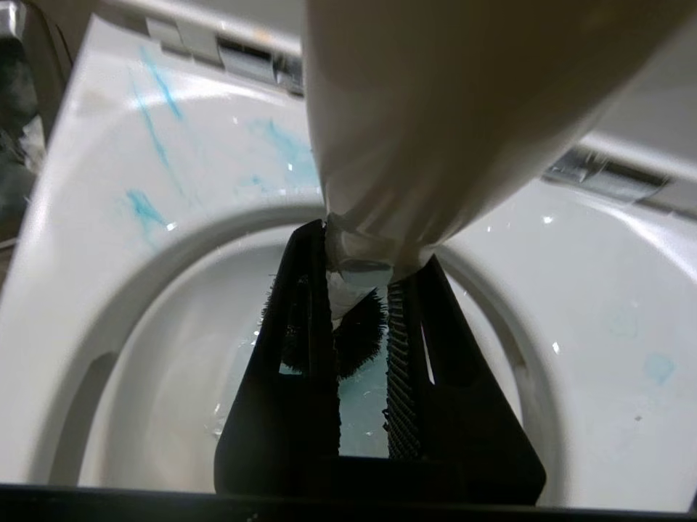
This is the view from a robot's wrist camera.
Between the point at (x=681, y=354) and the point at (x=264, y=379), the one that lies farther from the camera is the point at (x=681, y=354).
The distance between the lens and the point at (x=407, y=297) is 10.2 centimeters.
A string stretched from the point at (x=164, y=327) to the point at (x=264, y=379) would measure 26.7 centimeters.
Looking at the point at (x=164, y=327) and the point at (x=268, y=457), what sits nearer the lens is the point at (x=268, y=457).
